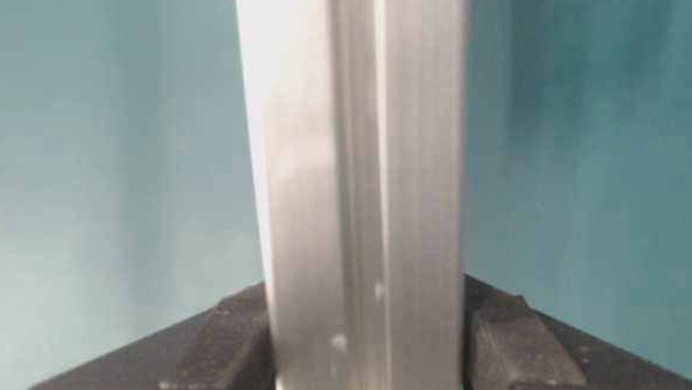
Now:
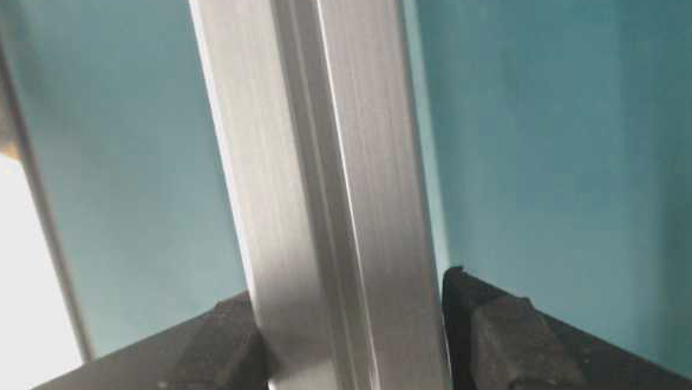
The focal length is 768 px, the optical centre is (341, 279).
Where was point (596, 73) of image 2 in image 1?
[605, 142]
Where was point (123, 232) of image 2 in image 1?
out of view
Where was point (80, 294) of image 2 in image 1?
out of view
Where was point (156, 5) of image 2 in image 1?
out of view
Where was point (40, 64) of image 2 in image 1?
out of view
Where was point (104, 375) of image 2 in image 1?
on the gripper
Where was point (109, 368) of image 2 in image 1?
on the gripper
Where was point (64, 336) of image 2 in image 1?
out of view
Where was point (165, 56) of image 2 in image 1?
out of view
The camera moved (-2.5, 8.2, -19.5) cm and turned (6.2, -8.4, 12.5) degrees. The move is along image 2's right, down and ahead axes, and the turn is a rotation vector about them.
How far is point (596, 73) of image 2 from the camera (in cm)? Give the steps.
Match in image 1: (605, 142)
Lens distortion: small
With the camera's turn undone = (605, 142) rotated by (-6.2, 8.4, -12.5) degrees = (702, 152)
Parallax in x = 702 - 596 = 106 px
Pixels from centre = 702 - 341 = 361 px
Depth = (focal length * move right - pixels from centre * move ahead) / parallax = (768 * (-2.5) - 361 * (-19.5)) / 106 = (-1920 - (-7039.5)) / 106 = 5119.5 / 106 = 48.3 cm
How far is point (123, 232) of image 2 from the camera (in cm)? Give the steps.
Match in image 1: out of view, so can't triangulate
Depth by eye ~ 55.4 cm
